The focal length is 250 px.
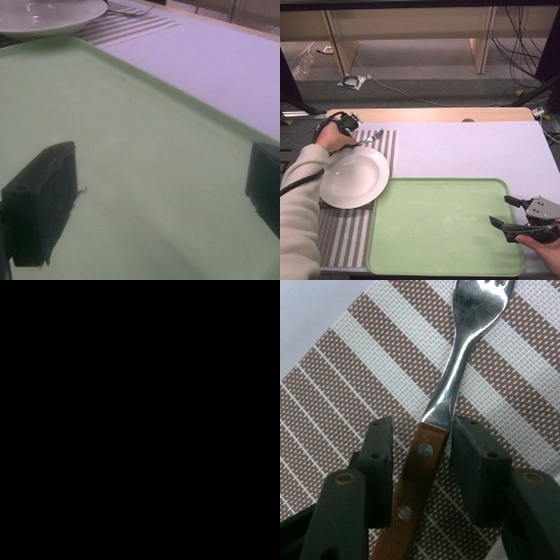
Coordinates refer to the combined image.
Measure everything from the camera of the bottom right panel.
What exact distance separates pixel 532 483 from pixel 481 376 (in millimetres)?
56

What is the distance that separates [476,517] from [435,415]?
0.122 ft

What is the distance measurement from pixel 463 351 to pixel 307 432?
0.082 m

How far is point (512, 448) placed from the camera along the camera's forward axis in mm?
108

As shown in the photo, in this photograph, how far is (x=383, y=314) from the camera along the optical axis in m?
0.117

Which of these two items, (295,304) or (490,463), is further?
(295,304)

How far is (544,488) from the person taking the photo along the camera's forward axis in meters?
0.066

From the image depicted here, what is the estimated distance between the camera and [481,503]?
72 mm

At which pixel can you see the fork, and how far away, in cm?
(447,391), 10.7 cm

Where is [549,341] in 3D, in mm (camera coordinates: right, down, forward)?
(54, -33, 109)

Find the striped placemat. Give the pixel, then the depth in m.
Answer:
(300, 397), 0.121 m

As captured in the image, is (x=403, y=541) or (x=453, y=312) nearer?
(x=403, y=541)

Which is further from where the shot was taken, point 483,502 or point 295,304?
point 295,304

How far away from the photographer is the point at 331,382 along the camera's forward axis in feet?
0.392

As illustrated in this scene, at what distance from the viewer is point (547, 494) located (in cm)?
6.4

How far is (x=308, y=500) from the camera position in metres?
0.119

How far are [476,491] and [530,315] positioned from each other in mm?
80

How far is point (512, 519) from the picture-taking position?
68 millimetres

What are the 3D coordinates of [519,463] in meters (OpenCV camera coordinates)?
(0.041, 0.018, 0.108)
